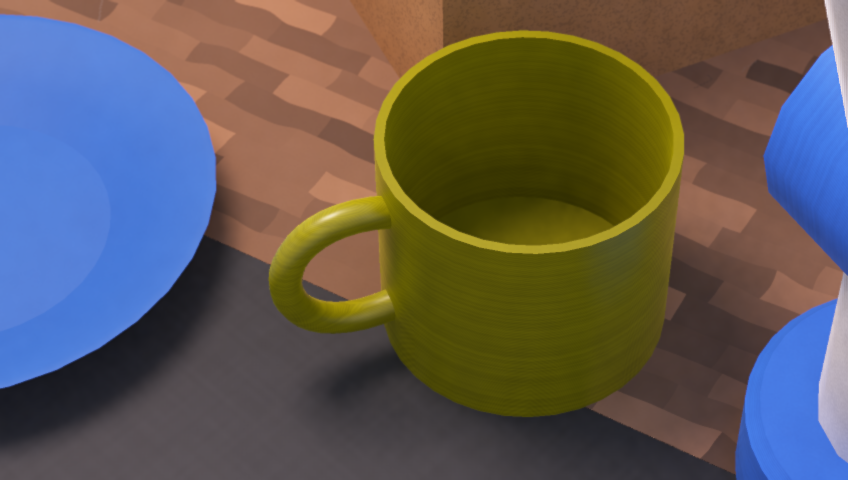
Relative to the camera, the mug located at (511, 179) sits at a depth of 26.0 in.
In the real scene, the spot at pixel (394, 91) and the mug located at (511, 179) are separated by 3.0 in, point to point.
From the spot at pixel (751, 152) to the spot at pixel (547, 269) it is 5.9 in.
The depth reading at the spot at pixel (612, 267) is 22.4 in.
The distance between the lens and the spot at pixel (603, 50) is 24.0 in.
